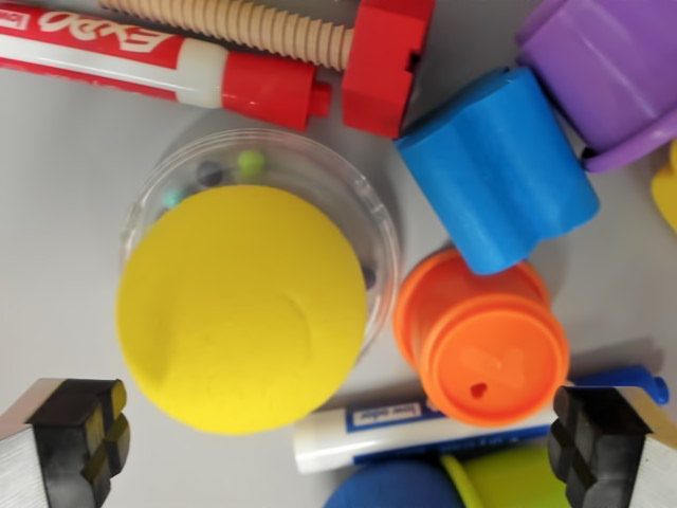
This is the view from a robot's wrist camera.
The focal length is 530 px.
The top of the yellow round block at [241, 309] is 6.3 centimeters above the table.
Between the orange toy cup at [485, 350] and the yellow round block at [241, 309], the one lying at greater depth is the orange toy cup.
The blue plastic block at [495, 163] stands 3.4 centimeters high.
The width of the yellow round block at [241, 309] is 5.8 centimeters.
